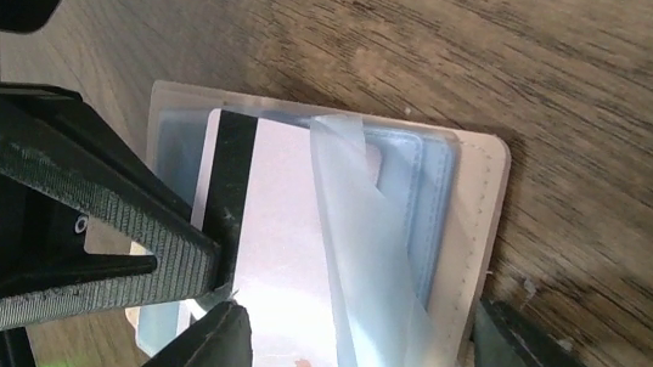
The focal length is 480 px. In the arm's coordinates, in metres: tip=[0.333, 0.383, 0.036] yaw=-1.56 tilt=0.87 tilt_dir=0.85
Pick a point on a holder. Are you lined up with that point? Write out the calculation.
Holder: pixel (490, 196)
Spot straight below the gripper: (397, 320)
Error right in the image ≈ 0.019 m
Error up in the image ≈ 0.027 m
Image right, in the arm's axes = (cos(yaw), sin(yaw)) = (cos(-1.56), sin(-1.56)) = (0.011, -1.000)
Image up, in the arm's axes = (-sin(yaw), cos(yaw)) = (1.000, 0.011)
Move = error right × image right + error up × image up = 0.019 × (0.011, -1.000) + 0.027 × (1.000, 0.011) = (0.027, -0.019) m
New position = tip + move = (0.333, 0.383) + (0.027, -0.019) = (0.360, 0.364) m
Length of the move = √(0.027² + (-0.019)²) = 0.033 m
Lined up (within 0.02 m)? 0.033 ≥ 0.02, so no
